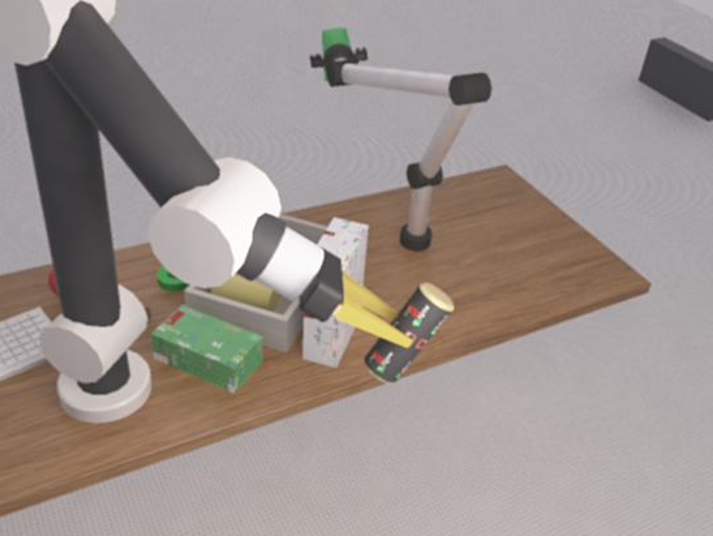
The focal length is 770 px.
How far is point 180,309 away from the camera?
1.386m

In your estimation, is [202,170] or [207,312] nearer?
[202,170]

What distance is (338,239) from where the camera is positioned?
1.317m

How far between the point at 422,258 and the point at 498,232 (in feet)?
0.710

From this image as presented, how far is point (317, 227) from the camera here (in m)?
1.591

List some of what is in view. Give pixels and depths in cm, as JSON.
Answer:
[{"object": "can", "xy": [412, 326], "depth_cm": 96.2}, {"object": "box", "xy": [207, 348], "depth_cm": 131.2}]

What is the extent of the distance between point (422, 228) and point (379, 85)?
31.8cm

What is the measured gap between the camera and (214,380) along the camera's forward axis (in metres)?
1.323

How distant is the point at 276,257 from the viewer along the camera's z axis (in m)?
0.905

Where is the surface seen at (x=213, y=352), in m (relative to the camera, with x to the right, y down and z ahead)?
(-0.240, 0.142, 1.305)

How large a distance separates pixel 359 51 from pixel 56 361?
1.020 meters

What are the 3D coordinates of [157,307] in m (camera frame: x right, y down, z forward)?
(-0.376, 0.074, 1.479)

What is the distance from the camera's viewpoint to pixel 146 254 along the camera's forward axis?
1.603m

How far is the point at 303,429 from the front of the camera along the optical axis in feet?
7.149

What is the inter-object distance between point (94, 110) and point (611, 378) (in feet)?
6.448

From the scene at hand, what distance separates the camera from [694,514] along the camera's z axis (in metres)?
2.023

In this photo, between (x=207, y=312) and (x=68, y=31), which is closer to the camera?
(x=68, y=31)
